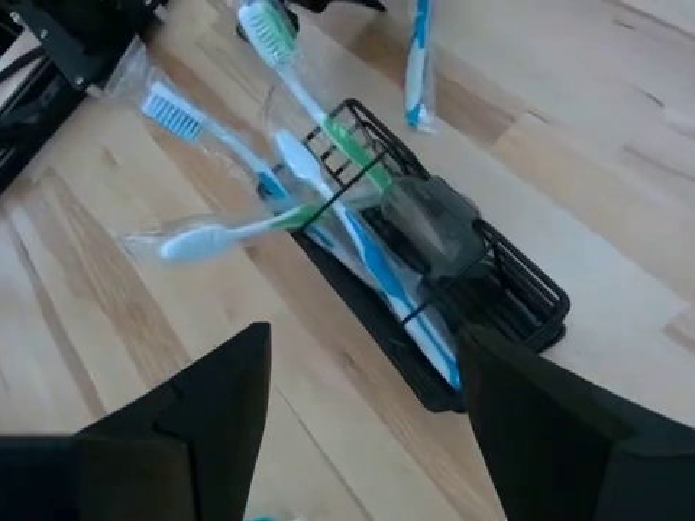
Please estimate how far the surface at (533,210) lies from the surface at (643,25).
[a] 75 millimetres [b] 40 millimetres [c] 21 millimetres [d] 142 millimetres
d
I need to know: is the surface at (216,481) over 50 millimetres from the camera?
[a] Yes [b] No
a
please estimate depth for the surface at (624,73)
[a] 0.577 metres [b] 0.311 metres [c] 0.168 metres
b
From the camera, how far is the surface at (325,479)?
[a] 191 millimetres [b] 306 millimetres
b
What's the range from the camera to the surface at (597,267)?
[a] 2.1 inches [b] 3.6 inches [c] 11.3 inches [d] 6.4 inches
c
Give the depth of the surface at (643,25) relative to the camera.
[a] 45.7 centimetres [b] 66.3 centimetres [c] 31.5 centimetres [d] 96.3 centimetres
c
